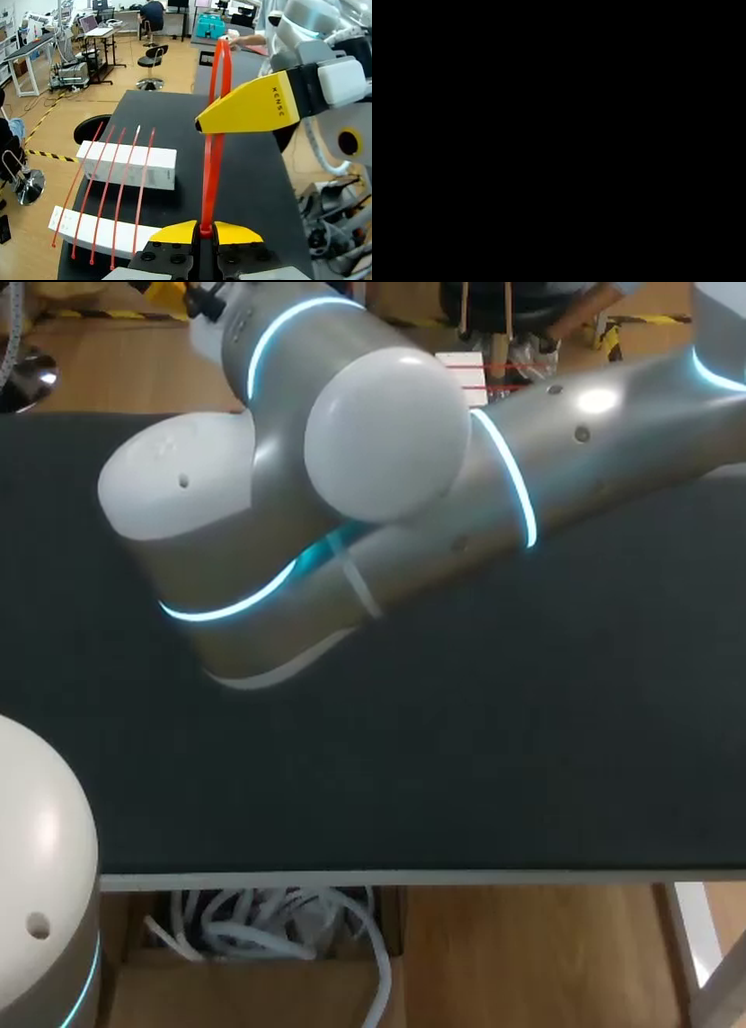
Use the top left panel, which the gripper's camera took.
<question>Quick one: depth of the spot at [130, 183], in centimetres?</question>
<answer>52.8</answer>
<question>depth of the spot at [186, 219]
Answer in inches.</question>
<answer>18.7</answer>
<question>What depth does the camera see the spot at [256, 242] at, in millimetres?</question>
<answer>73</answer>
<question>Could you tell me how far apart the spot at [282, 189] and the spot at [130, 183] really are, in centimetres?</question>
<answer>48.1</answer>
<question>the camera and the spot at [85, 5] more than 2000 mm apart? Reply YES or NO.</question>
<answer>YES.</answer>
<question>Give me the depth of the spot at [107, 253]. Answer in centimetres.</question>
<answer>35.8</answer>
